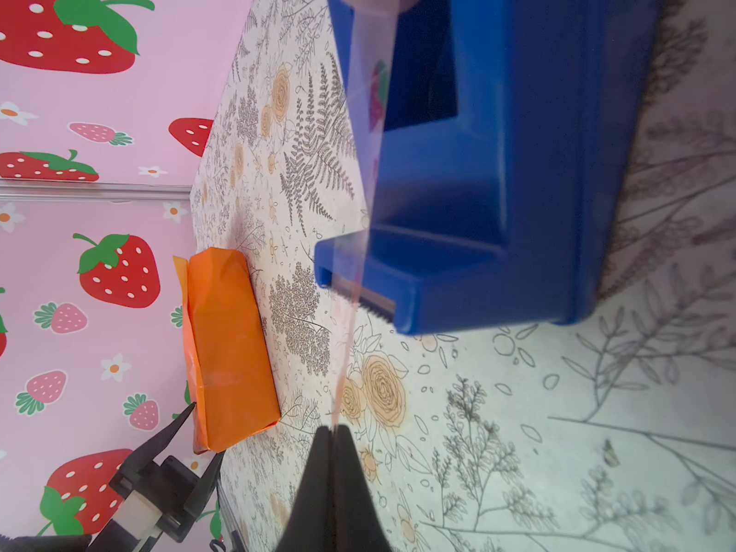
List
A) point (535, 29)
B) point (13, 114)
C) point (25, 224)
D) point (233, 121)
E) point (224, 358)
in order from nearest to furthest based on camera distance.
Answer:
1. point (535, 29)
2. point (224, 358)
3. point (233, 121)
4. point (13, 114)
5. point (25, 224)

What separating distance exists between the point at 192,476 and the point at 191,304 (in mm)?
190

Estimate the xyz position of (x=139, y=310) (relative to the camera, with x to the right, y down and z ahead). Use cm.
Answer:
(-59.1, 8.3, 73.7)

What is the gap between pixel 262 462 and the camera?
0.422 metres

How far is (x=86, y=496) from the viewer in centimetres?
64.5

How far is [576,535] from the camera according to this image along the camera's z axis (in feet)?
0.368

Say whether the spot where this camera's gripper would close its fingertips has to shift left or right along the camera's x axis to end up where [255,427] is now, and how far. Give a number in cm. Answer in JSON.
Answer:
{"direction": "left", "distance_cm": 10.9}

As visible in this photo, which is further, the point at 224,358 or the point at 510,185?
the point at 224,358

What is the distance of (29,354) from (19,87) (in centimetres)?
53.6

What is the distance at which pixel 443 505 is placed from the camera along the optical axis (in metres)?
0.158

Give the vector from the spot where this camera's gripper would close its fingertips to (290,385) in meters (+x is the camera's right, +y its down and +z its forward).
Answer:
(-0.070, 0.055, 0.214)

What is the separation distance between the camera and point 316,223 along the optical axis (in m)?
0.233

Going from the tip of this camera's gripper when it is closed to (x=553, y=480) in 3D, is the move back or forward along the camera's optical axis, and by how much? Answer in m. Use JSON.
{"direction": "forward", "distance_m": 0.020}

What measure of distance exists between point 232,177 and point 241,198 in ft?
0.142

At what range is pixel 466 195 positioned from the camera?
0.250 feet

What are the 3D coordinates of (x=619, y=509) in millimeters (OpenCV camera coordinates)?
(74, 65, 102)

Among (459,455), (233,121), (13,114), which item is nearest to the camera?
(459,455)

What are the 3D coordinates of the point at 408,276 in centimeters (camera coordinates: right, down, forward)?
(0.8, 0.0, 6.6)

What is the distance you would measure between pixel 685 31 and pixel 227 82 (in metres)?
0.442

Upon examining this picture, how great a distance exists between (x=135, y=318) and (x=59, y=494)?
37.8 centimetres

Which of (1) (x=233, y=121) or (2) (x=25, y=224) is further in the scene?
(2) (x=25, y=224)

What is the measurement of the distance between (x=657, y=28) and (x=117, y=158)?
0.820 m

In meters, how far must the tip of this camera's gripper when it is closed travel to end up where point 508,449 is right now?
0.073

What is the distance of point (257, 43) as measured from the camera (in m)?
0.294

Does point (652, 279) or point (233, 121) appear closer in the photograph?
point (652, 279)

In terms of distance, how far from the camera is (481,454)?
13.8 cm

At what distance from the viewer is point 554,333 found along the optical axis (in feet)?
0.363
